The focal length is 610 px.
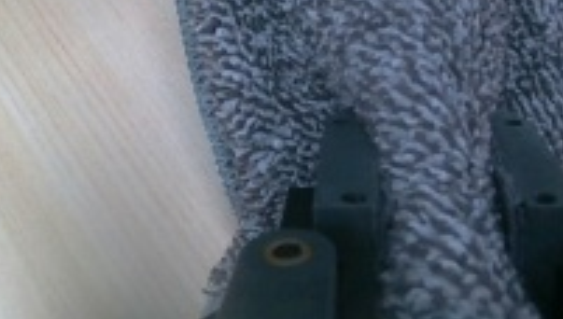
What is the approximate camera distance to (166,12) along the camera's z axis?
15.9cm

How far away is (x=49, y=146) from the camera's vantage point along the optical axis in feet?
0.50

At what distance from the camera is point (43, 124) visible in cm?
15.3

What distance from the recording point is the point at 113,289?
139mm

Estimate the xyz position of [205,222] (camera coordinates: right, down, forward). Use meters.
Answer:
(-0.016, 0.014, 0.141)

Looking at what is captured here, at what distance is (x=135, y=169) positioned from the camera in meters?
0.15

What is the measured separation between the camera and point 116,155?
149mm

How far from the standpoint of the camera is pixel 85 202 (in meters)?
0.15

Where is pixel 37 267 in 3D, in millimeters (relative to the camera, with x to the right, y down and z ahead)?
(-52, 23, 143)

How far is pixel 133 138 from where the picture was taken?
14.9cm

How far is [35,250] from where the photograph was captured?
0.474 feet

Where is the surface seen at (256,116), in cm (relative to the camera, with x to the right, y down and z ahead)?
(-0.4, -0.7, 9.8)
